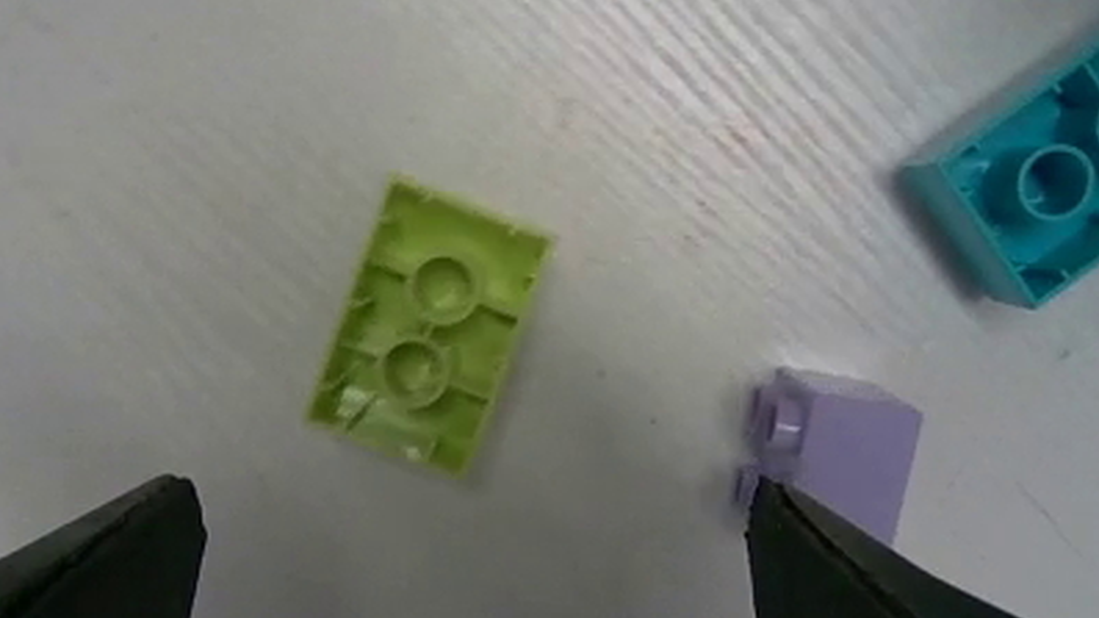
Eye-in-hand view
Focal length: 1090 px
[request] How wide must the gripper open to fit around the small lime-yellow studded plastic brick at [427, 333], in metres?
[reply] Around 0.03m across.
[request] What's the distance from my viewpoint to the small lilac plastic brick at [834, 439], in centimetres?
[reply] Approximately 18cm.
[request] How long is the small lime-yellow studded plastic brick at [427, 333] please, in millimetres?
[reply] It measures roughly 46mm.
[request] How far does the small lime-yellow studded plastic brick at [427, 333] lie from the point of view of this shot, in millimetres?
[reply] Depth: 195mm.
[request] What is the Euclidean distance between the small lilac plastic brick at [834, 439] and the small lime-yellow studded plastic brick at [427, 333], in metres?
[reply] Close to 0.07m.
